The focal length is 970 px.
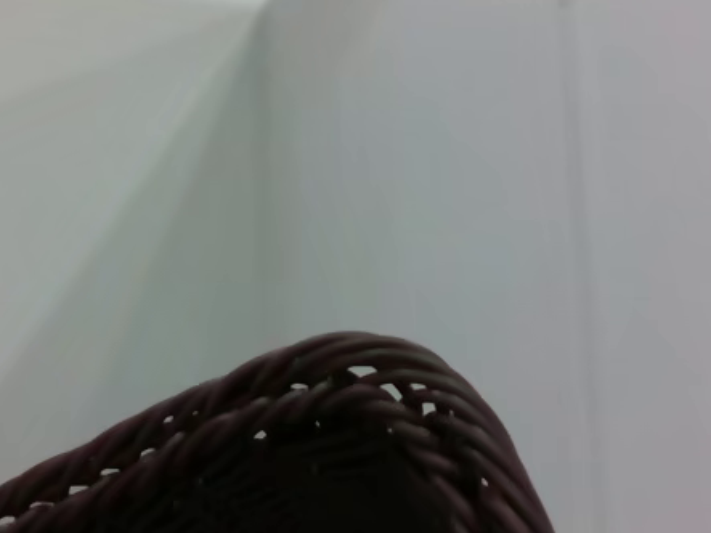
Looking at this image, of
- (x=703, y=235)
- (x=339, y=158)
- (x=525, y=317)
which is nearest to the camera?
(x=703, y=235)

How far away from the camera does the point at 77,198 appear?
1.10 meters

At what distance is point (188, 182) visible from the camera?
46.46 inches

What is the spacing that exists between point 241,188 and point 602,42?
61.9cm

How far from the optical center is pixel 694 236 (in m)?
0.59

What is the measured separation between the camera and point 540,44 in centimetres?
74.8

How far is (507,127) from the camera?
773mm

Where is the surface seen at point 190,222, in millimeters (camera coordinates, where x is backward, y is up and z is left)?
(-1169, 54, 200)

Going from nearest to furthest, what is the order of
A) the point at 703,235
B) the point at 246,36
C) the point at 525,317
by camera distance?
the point at 703,235 → the point at 525,317 → the point at 246,36

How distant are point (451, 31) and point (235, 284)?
1.496 ft

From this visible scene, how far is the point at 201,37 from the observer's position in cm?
123.5

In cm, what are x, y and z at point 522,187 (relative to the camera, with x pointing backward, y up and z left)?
(-74.8, 6.1, -12.7)

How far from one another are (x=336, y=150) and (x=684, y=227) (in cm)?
50.5

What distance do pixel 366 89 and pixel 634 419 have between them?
493 millimetres

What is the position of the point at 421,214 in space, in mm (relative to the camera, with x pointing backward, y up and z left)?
(-876, 47, -59)

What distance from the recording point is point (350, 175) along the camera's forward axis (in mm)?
1007

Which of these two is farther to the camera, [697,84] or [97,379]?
[97,379]

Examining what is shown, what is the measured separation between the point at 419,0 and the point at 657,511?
0.53 meters

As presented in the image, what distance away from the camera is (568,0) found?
72.4 centimetres

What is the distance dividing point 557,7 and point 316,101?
41.4 cm

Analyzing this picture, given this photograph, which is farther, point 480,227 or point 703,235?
point 480,227

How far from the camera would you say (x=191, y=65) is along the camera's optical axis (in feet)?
4.00
